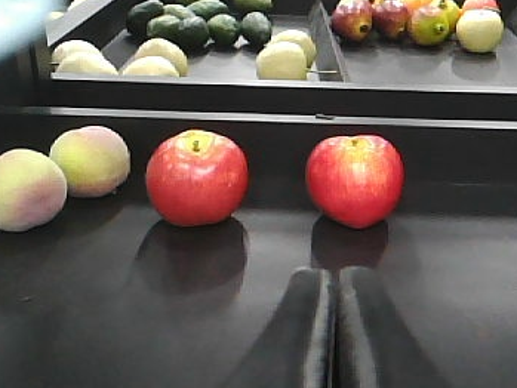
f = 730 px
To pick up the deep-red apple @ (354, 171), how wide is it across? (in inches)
approximately 3.8 inches
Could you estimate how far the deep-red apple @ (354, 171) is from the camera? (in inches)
approximately 27.6 inches
